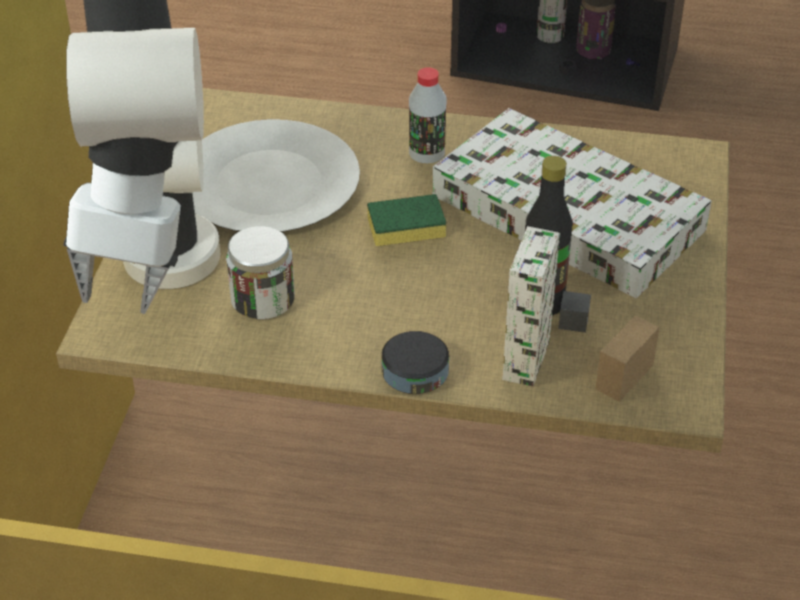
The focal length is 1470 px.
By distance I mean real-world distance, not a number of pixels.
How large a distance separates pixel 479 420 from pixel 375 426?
0.980 meters

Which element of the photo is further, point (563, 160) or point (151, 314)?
point (151, 314)

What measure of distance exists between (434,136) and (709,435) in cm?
63.2

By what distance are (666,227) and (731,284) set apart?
1162 mm

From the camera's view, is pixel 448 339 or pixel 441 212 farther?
pixel 441 212

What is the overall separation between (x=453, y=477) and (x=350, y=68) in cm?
135.3

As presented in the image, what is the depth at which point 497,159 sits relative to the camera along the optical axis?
82.17 inches

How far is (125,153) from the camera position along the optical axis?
4.287 ft

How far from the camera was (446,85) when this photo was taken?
3.623 metres

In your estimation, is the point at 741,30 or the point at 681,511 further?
the point at 741,30

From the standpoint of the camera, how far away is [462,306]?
6.375ft

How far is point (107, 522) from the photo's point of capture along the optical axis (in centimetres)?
262.3

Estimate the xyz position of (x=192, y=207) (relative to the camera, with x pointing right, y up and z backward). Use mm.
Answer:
(-275, 123, -1944)

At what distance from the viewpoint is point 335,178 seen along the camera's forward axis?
6.980 ft

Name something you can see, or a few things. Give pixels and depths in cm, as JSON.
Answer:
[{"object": "can", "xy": [415, 362], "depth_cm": 181.7}, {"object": "plate", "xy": [274, 175], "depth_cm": 214.3}]

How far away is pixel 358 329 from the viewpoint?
1.911 m

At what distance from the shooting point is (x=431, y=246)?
203.2 cm

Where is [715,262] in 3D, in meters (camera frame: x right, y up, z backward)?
(0.432, 0.051, -2.007)
